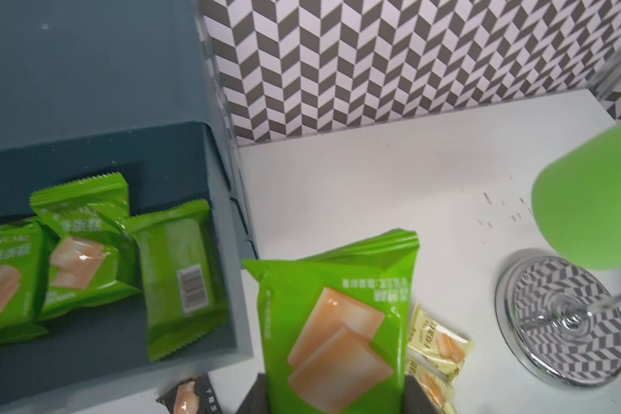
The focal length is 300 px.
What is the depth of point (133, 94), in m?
0.167
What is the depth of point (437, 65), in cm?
46.0
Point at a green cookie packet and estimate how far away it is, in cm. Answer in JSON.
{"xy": [82, 208], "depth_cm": 19.2}
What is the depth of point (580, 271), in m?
0.368
